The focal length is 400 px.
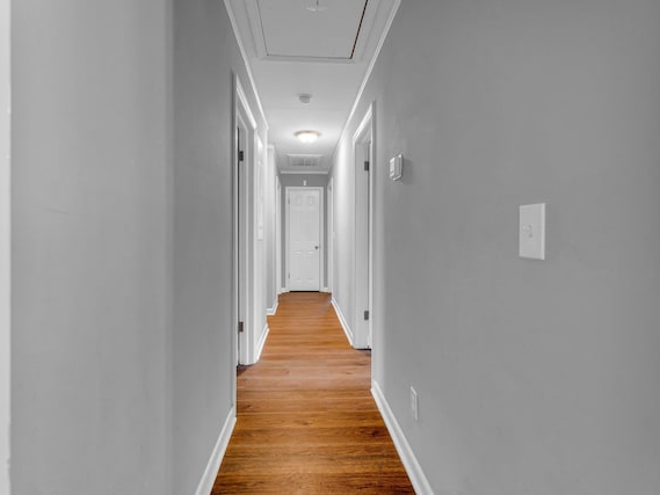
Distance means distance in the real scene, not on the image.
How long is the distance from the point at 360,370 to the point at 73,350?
2.64 m

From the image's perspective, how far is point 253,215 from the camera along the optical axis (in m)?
3.33

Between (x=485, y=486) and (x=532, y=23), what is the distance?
115 centimetres

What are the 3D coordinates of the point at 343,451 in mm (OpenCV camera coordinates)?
(70, 1027, 2002)

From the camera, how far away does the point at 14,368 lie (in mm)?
607

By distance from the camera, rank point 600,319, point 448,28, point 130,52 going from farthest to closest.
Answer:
point 448,28 → point 130,52 → point 600,319

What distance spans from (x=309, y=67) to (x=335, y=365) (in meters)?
2.33

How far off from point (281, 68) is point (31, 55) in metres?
2.50

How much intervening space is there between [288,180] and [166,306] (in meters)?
6.64

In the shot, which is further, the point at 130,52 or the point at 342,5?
the point at 342,5

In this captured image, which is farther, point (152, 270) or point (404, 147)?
point (404, 147)

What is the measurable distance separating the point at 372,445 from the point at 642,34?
200 centimetres

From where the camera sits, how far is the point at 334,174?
598 centimetres

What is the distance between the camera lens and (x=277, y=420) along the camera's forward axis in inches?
92.1

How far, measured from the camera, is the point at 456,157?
50.3 inches

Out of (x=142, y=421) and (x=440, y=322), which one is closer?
(x=142, y=421)

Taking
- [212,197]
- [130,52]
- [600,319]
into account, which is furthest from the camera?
[212,197]

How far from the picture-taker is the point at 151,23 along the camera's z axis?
43.5 inches

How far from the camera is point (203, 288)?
1.62 meters

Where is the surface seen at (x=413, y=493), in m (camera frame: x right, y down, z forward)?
(0.35, 1.04, 1.68)

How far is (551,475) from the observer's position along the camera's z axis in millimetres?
812

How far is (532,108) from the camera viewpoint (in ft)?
2.81

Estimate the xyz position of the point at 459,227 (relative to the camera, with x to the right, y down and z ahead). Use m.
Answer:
(0.41, -0.06, 1.26)
